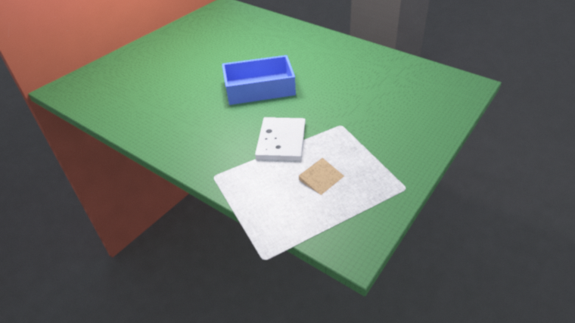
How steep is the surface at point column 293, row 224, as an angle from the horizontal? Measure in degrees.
Approximately 0°
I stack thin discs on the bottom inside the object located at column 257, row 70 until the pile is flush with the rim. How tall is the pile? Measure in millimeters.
Approximately 61 mm
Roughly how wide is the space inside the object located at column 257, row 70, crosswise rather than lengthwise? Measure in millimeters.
Approximately 117 mm
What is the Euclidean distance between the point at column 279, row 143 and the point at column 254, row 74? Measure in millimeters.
Approximately 352 mm
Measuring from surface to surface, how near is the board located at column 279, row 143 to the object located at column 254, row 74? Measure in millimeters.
Approximately 108 mm
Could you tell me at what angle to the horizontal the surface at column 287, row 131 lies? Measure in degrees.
Approximately 0°
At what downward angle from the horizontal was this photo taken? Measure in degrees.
Approximately 44°
